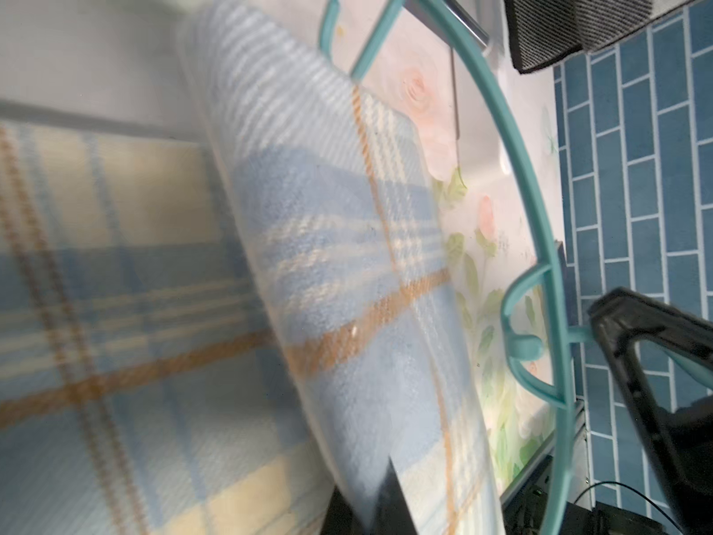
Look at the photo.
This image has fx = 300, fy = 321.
### Need depth of the surface at 165,294 from the camera. I need it in millimeters. Roughly is fine. Just the number.
119

### Find out if the surface at 643,280 is farther than 900mm from the camera
Nope

### Judging from the image, how far is the surface at 165,294 from the surface at 221,429 in millimeters? Roughly is fine. Just the number.
58

### So how far away from us is the surface at 663,175 in this picture in millimeters? Roughly is fine. Just the number.
488

### the depth at the surface at 578,178 in millimeters? Roughly is fine. Just the number.
580

### Tell me the distance between the camera and the surface at 221,429. I need it in millimeters. Roughly is fine. Just the number.
128

### Find the depth of the surface at 360,144. I need it in millimeters. Roughly is fine. Just the number.
112

